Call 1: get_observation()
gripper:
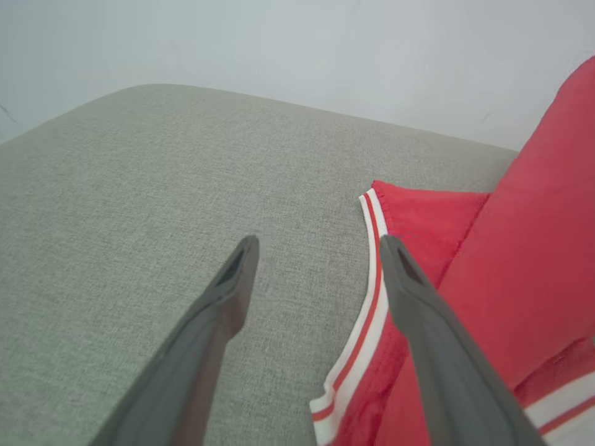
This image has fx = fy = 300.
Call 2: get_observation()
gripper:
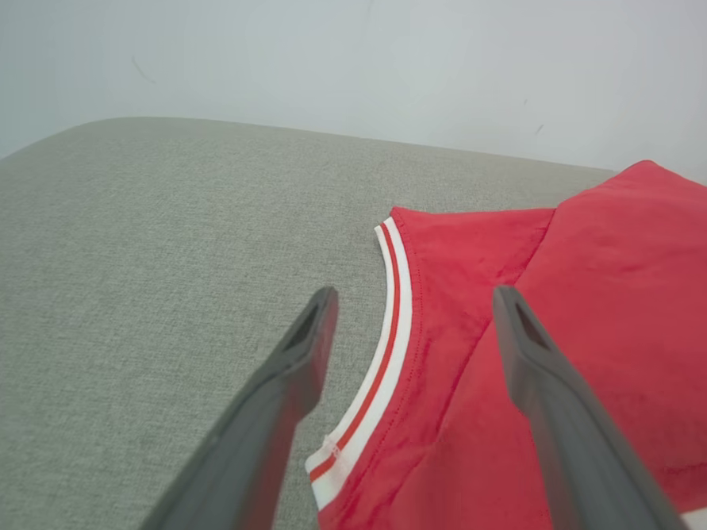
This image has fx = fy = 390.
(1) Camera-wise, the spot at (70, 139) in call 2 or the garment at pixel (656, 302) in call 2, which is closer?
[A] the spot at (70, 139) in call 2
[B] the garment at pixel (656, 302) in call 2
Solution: B
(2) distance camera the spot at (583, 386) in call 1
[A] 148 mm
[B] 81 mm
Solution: A
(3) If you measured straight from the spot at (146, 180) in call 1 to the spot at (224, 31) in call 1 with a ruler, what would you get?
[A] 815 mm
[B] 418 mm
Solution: B
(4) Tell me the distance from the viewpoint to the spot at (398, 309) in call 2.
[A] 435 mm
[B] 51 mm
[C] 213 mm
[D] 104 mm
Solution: C
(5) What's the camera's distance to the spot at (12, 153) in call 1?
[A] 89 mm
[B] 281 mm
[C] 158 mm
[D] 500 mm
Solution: B
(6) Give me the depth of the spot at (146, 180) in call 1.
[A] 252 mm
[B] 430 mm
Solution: A
